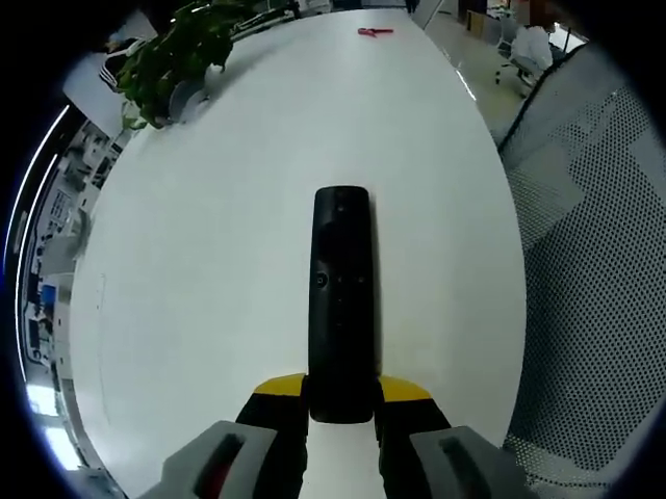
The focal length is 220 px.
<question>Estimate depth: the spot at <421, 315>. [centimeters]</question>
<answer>Estimated at 13 cm.</answer>
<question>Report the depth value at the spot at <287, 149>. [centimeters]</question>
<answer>Roughly 19 cm.</answer>
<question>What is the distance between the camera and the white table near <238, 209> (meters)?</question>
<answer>Depth: 0.18 m.</answer>
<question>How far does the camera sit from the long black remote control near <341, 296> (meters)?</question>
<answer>The camera is 0.12 m from the long black remote control near <341, 296>.</answer>
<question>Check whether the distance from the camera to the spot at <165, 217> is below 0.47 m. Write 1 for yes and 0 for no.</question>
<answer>1</answer>
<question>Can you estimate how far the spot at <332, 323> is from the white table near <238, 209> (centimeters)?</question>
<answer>About 14 cm.</answer>
